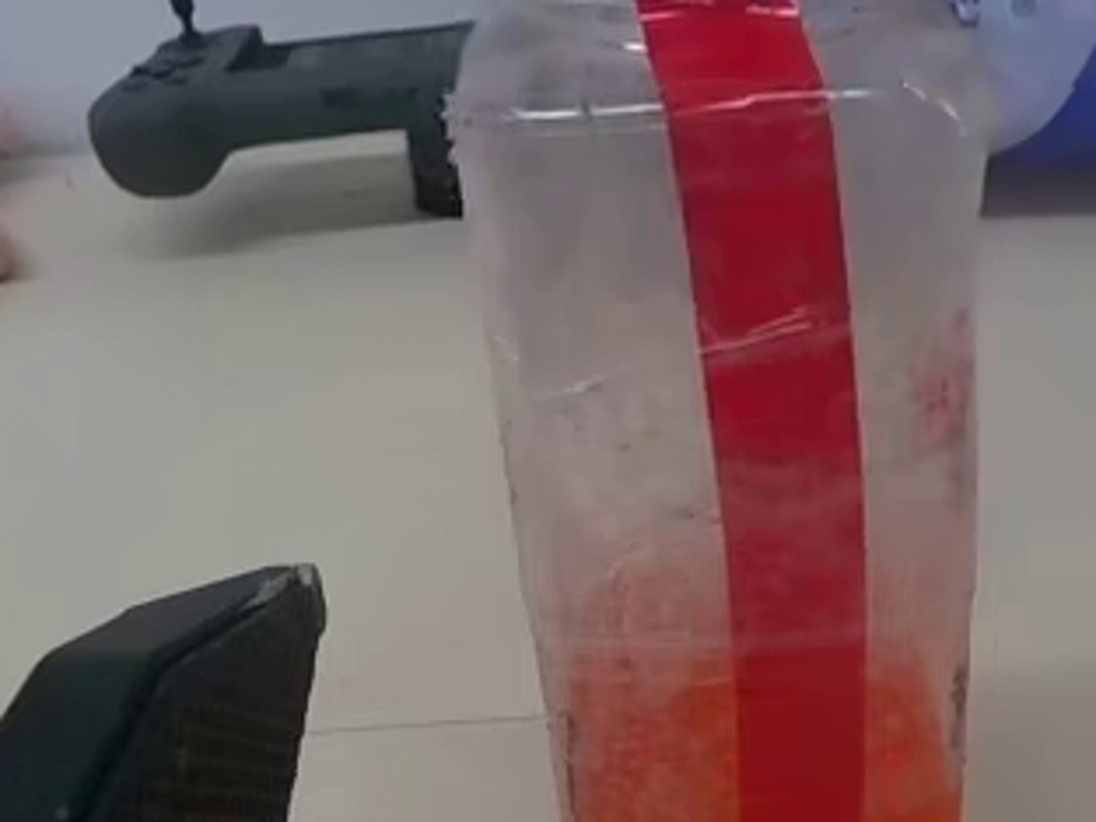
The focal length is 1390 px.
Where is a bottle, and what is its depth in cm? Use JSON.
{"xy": [723, 120], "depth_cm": 10.0}
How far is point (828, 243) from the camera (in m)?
0.105
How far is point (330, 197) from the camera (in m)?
0.504
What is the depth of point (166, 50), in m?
0.463
